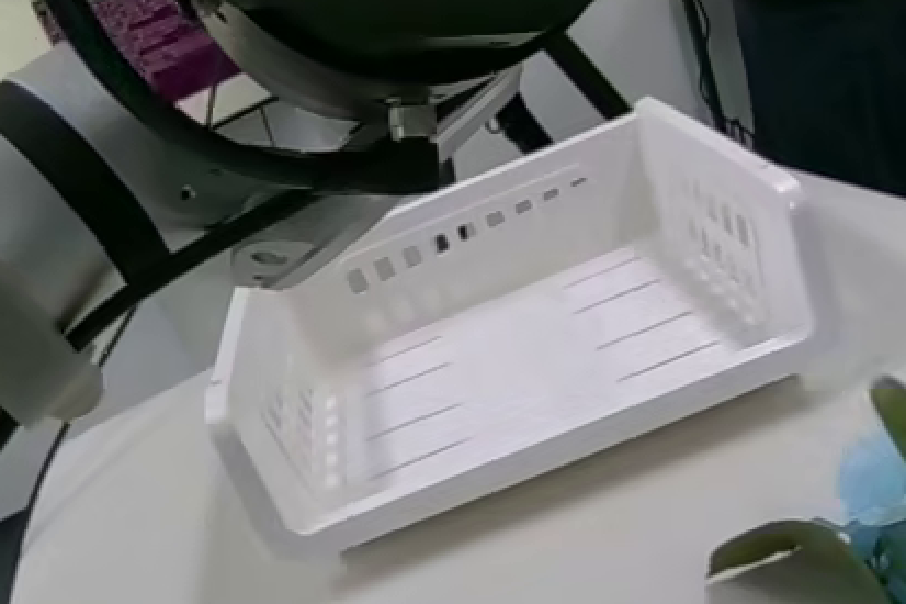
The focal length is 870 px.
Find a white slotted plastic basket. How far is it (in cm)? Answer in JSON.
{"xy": [654, 264], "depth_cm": 68.6}
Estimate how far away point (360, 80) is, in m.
0.17
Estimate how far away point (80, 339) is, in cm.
20.0
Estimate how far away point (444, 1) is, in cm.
13.7
